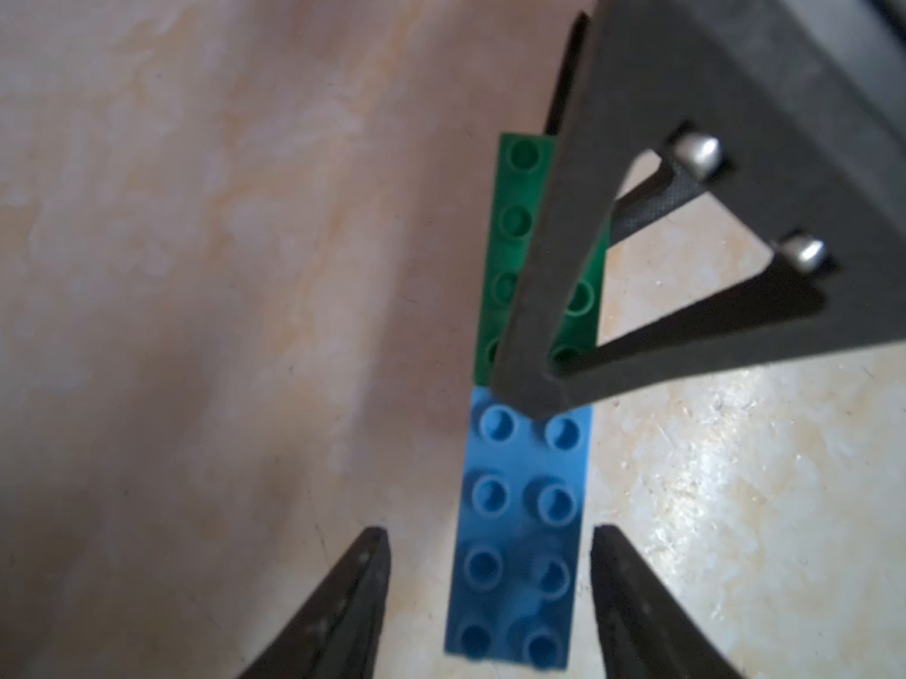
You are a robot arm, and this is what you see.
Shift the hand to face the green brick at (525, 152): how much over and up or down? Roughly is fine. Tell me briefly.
Approximately 1 cm to the right and 8 cm up.

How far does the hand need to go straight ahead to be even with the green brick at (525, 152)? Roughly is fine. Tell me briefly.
Close to 5 cm.

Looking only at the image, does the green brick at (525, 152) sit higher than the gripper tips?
Yes.

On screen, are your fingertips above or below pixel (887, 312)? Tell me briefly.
The fingertips appear below pixel (887, 312) in the shot.

